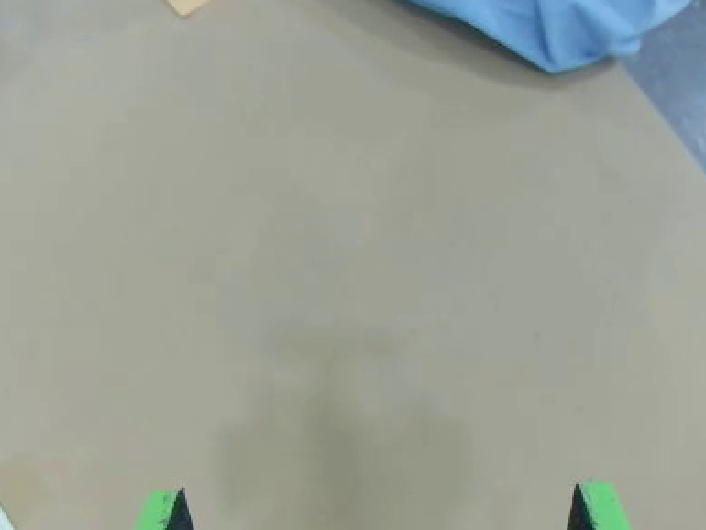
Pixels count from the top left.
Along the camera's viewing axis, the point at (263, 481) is 43 cm out.
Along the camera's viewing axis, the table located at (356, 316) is 46 cm out.
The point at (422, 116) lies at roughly 49 cm from the camera.
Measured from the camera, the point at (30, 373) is 44 cm away.
